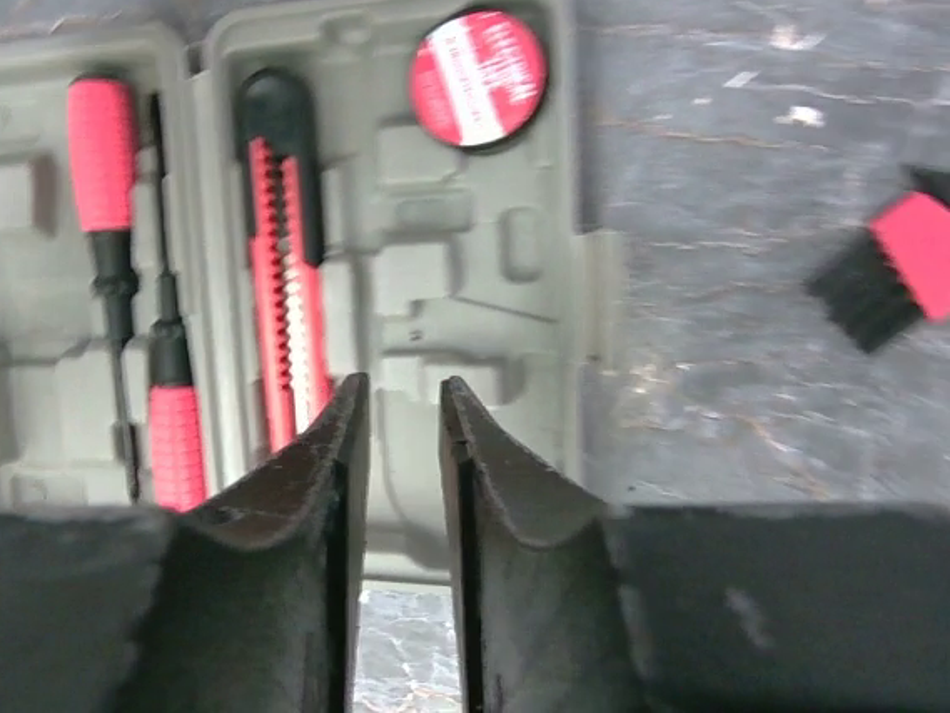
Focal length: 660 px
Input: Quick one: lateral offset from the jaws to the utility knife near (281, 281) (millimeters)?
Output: Around 44 mm to the left.
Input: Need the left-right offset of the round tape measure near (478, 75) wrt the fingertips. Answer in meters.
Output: 0.024 m to the right or so.
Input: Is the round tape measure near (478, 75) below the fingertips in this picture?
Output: No.
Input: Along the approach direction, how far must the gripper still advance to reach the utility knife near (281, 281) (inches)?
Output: Close to 3.0 in.
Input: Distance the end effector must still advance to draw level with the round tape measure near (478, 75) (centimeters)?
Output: Looks like 10.7 cm.
